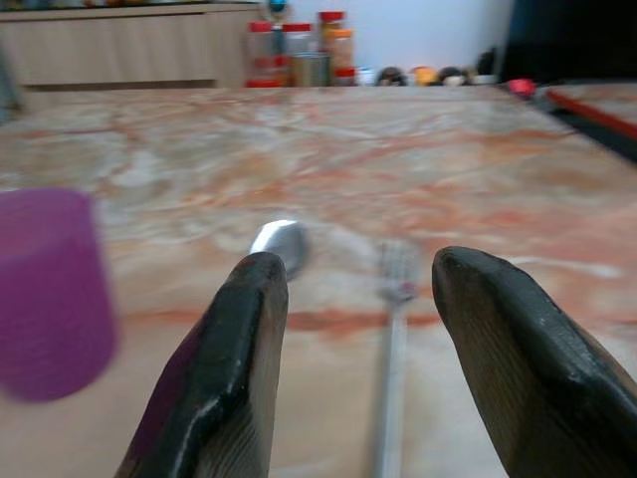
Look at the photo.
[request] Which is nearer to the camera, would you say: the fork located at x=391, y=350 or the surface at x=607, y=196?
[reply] It looks like the fork located at x=391, y=350 is nearer.
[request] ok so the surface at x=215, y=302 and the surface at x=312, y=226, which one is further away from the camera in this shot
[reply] The surface at x=312, y=226 is the more distant one.
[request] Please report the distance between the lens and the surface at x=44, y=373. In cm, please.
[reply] It's roughly 18.1 centimetres from the lens.
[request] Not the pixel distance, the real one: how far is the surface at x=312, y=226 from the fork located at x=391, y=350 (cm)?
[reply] About 14.4 centimetres.
